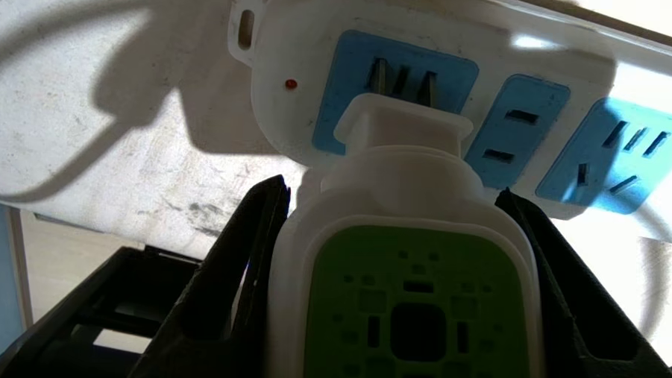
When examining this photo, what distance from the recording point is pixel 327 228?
8.1cm

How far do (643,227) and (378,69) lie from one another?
0.116m

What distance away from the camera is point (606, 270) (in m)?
0.208

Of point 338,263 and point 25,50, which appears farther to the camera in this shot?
point 25,50

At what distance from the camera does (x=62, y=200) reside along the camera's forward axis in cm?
19.1

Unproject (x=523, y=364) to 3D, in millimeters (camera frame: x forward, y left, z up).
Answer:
(75, -30, -28)

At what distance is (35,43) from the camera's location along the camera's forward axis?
0.480 feet

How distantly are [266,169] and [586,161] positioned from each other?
0.344 ft

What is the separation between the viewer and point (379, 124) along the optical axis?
4.25 inches

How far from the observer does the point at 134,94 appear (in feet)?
0.511

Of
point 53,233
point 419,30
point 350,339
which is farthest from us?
point 53,233

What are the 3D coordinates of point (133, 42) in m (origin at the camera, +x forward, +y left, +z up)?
(0.144, 0.059, 0.042)

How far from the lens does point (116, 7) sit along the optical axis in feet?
0.452

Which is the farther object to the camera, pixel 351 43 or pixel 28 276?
pixel 28 276

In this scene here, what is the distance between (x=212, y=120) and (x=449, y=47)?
79 mm

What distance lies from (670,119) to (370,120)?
0.095 m

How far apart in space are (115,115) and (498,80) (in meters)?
0.120

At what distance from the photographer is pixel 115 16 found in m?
0.139

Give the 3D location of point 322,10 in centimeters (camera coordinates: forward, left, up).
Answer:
(11.9, 0.3, 4.3)

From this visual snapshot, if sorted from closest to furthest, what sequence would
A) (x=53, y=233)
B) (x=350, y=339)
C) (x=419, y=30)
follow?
(x=350, y=339), (x=419, y=30), (x=53, y=233)

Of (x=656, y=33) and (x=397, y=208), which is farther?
(x=656, y=33)

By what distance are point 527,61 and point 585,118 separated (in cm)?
2.7

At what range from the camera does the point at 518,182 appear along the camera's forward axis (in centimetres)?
15.1
